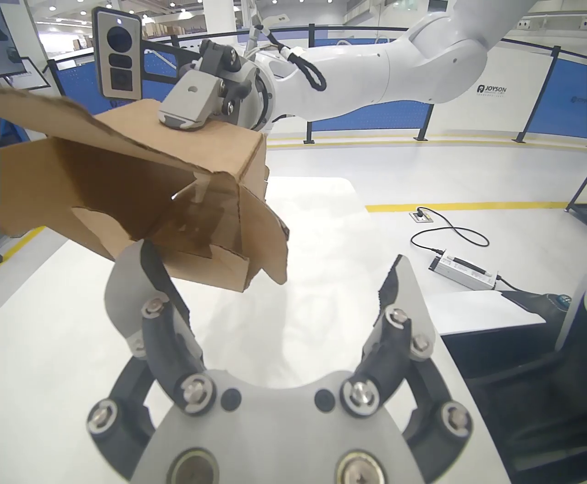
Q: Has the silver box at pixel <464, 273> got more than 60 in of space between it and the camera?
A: no
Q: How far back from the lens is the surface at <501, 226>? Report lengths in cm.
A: 139.9 cm
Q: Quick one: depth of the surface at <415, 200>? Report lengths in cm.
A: 166.5 cm
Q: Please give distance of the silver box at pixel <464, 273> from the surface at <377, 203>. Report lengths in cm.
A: 80.9 cm
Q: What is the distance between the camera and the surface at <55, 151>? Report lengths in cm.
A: 8.2 cm
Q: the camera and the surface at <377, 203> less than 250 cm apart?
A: yes
